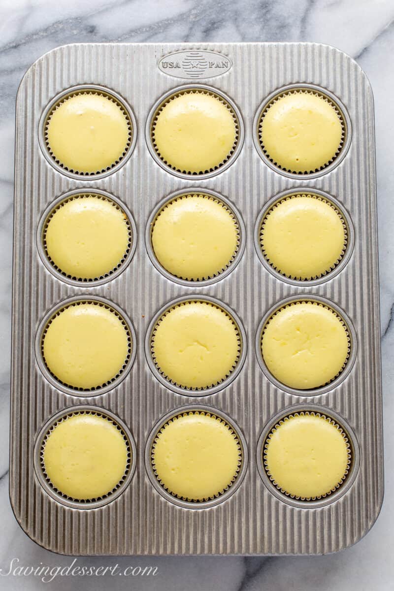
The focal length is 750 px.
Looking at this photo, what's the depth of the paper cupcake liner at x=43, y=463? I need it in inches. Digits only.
22.8
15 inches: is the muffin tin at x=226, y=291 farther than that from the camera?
yes
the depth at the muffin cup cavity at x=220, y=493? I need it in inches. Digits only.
22.7
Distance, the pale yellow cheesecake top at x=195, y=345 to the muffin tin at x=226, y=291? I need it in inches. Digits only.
1.9
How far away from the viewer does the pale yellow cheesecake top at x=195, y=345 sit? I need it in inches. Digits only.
22.9
